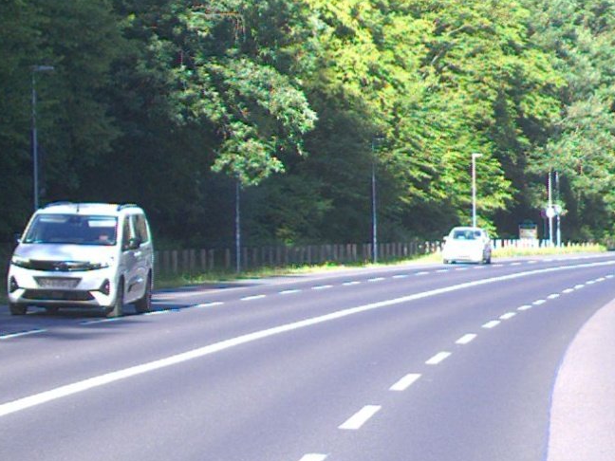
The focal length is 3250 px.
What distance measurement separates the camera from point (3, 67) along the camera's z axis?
71.7 meters

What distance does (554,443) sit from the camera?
866 inches

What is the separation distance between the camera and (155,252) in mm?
53421

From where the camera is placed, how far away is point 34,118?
234 feet
